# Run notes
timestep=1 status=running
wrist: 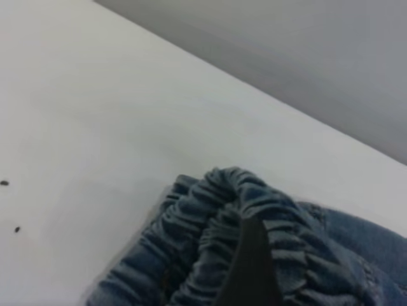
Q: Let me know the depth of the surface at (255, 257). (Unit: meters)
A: 0.101 meters.
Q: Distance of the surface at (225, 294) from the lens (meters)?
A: 0.085 meters, roughly.
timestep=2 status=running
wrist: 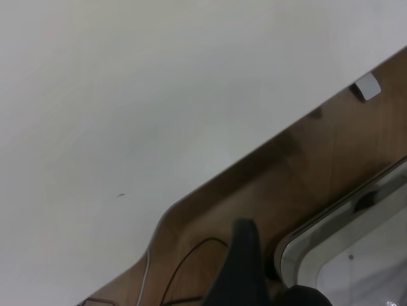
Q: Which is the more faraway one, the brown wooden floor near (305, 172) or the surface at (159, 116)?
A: The brown wooden floor near (305, 172) is further away.
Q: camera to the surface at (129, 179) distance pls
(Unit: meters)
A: That's 0.390 meters.
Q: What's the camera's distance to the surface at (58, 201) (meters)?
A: That's 0.384 meters.
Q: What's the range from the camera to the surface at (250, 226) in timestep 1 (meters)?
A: 0.121 meters.
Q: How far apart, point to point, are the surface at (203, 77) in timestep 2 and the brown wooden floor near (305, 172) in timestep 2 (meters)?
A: roughly 0.548 meters
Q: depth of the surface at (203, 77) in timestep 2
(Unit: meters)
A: Looks like 0.409 meters.
